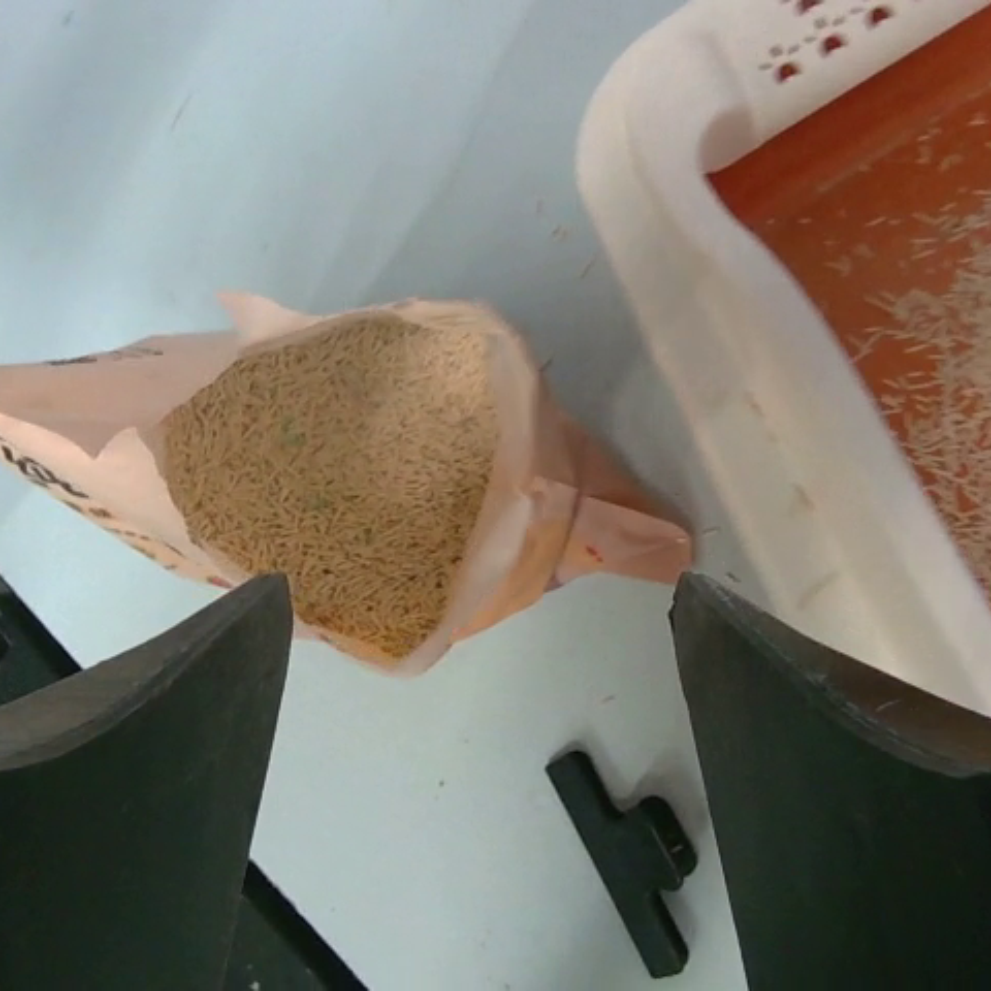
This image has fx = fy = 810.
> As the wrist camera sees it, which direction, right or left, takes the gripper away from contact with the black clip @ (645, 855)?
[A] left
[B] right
A
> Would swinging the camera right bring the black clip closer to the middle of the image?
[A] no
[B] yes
B
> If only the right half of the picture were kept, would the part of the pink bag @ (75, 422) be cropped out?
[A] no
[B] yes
B
